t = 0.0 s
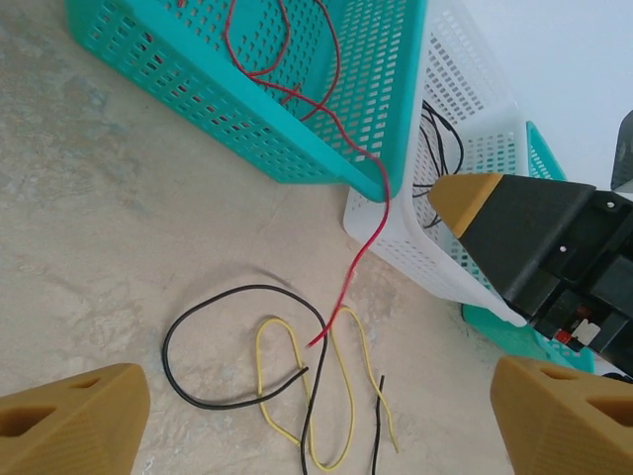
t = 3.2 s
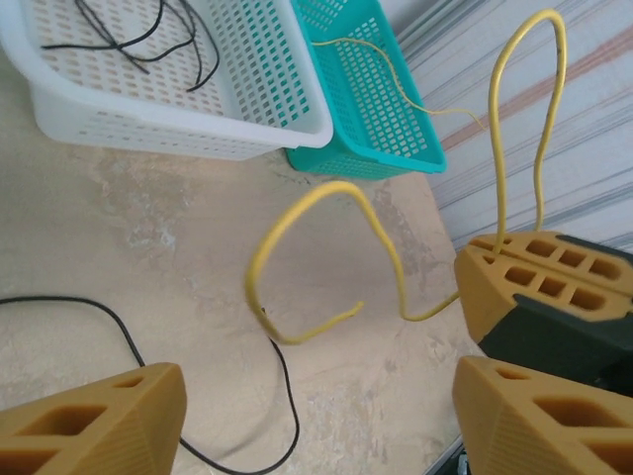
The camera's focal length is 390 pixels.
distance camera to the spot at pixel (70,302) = 0.26 metres
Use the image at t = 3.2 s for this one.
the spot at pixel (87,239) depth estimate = 0.29 metres
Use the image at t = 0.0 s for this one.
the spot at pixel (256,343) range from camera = 0.30 metres
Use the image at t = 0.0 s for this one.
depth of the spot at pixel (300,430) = 0.32 metres
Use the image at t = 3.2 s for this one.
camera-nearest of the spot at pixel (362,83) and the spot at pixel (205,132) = the spot at pixel (205,132)
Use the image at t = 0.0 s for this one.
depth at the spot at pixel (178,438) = 0.25 metres
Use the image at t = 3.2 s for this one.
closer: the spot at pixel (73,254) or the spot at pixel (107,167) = the spot at pixel (73,254)
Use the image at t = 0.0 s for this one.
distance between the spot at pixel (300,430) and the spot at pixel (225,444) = 0.07 metres
